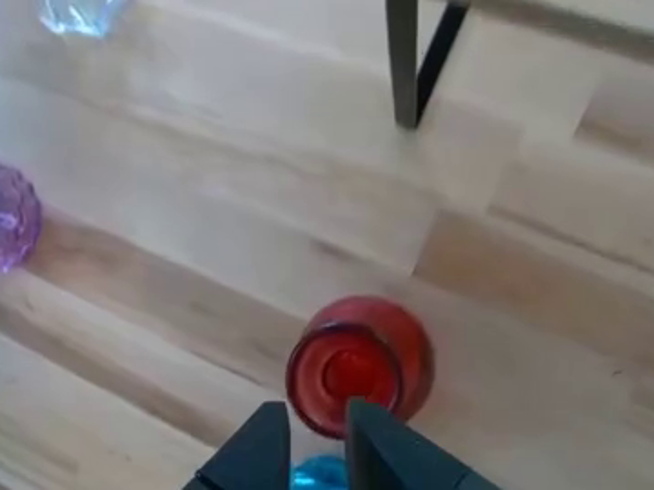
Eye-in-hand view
fingertips → the red vase located at 360,367 (cm): 10.8
